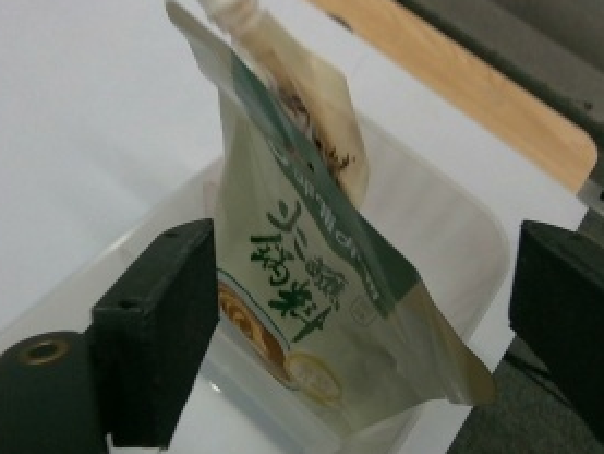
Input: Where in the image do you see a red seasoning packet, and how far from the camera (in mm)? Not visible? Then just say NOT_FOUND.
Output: NOT_FOUND
Input: how far away is the pouch located at <299, 254> from the camera in this shot
[mm] Just the number. Not visible? Then just say NOT_FOUND.
Output: 175
Input: What's the z-distance of the spot at <380, 398> from the camera in mm? Just the number.
Output: 177
